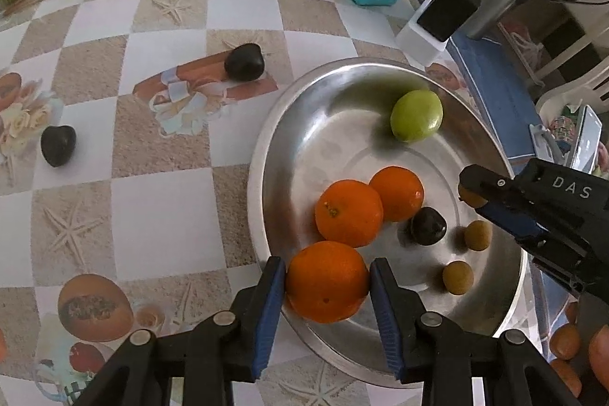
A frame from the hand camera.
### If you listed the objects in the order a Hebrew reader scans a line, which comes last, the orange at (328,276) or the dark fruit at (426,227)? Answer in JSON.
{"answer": "the orange"}

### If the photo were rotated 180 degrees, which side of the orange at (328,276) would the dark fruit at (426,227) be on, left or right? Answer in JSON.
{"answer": "left"}

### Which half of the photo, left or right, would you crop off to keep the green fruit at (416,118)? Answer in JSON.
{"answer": "left"}

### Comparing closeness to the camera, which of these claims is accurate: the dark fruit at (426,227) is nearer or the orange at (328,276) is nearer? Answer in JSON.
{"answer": "the orange is nearer"}

